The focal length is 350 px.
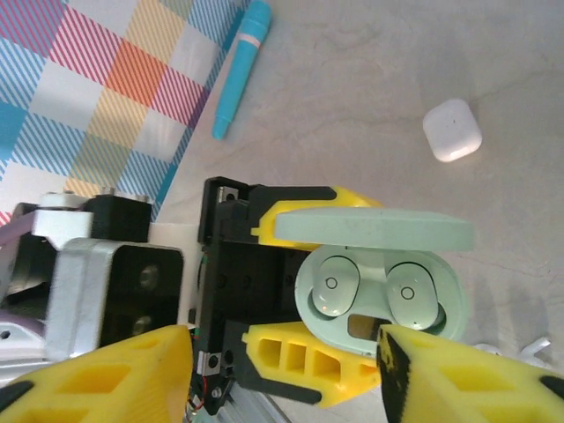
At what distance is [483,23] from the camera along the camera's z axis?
1.157 ft

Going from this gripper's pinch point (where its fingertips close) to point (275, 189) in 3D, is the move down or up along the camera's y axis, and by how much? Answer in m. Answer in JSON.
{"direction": "up", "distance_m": 0.045}

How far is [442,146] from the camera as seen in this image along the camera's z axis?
1.094 feet

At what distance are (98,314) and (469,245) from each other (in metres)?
0.11

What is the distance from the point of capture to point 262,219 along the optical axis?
5.89 inches

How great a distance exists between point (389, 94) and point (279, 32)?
26.3 centimetres

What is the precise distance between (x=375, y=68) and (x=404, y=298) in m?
0.39

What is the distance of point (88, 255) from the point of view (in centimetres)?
10.8

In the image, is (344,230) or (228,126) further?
(228,126)

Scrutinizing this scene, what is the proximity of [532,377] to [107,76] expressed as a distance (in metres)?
0.69

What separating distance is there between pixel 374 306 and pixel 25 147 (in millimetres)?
641

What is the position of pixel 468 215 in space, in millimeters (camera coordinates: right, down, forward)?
(178, 3, 322)

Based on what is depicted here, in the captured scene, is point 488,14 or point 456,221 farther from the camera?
point 488,14

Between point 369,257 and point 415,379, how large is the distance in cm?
5.5

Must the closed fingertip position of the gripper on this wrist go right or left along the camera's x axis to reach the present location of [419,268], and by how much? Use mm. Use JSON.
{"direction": "right", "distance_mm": 44}

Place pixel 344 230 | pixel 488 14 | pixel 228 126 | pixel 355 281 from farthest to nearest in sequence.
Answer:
pixel 228 126 > pixel 488 14 > pixel 355 281 > pixel 344 230

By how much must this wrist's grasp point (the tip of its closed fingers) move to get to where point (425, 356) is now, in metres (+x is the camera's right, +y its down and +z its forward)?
(0.029, -0.005, -0.022)

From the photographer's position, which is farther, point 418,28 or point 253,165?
point 253,165

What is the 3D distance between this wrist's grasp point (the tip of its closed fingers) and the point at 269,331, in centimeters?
4.8

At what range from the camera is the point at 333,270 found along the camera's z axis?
122 mm

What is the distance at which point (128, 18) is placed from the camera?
585 mm

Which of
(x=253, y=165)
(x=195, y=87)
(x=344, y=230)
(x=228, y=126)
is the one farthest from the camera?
(x=195, y=87)

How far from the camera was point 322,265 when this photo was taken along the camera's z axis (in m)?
0.12

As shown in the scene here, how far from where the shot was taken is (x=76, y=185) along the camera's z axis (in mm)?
629

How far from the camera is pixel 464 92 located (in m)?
0.35

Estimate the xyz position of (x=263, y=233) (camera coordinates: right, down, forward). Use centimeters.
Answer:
(-0.6, 0.9, 14.8)

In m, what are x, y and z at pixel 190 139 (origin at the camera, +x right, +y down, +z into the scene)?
(-0.171, -0.143, 0.678)
